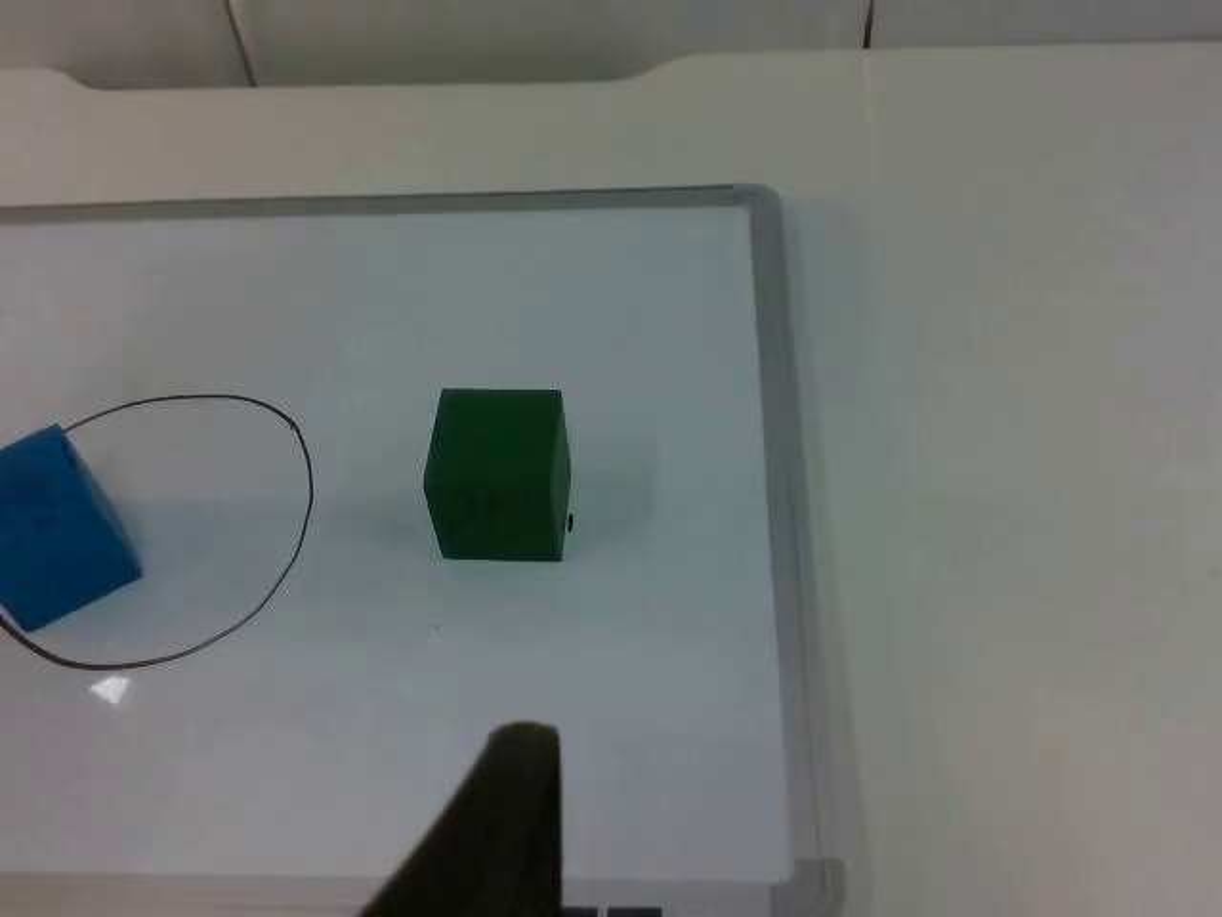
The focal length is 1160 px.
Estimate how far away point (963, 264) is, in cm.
56.8
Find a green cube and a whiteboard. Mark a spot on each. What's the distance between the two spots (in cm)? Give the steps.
Green cube: pixel (499, 472), depth ≈ 43.1 cm
Whiteboard: pixel (298, 749), depth ≈ 42.1 cm
Difference in the image plane ≈ 12.3 cm
Depth difference = 43.1 - 42.1 = 1.0 cm
Distance = √(difference in the image plane² + depth difference²) = √(12.3² + 1.0²) = 12.3 cm
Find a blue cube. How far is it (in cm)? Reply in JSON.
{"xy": [65, 545], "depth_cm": 44.0}
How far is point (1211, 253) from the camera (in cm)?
56.0
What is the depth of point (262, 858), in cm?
39.6
